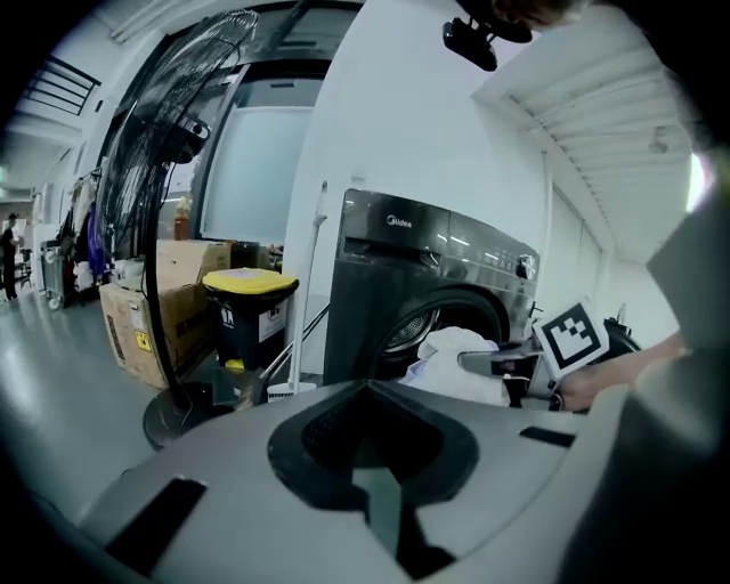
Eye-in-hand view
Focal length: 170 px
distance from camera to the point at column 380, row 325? About 34.6 centimeters
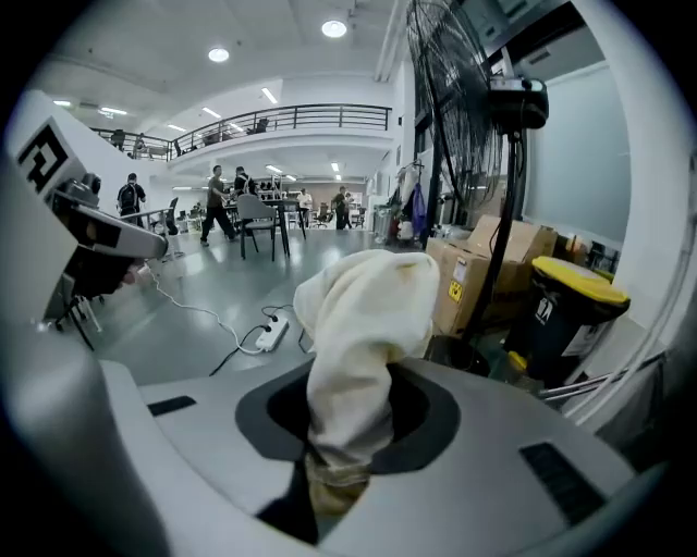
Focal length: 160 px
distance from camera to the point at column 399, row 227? About 287.4 centimeters
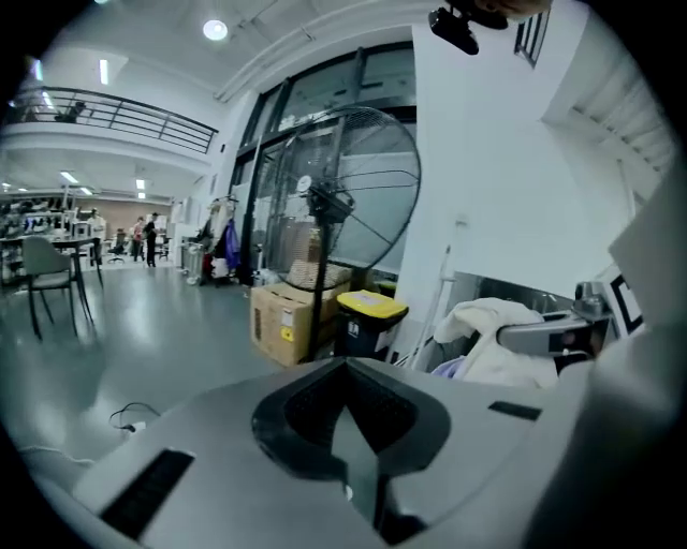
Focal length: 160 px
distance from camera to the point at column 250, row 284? About 271.2 centimeters
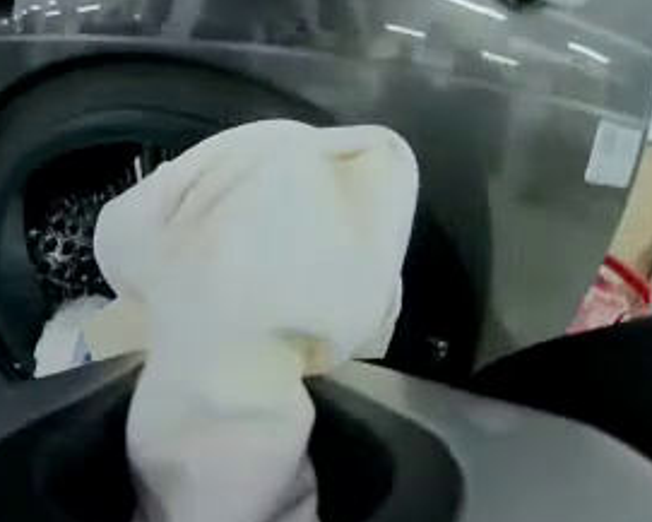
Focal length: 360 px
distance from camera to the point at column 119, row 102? About 17.3 centimeters
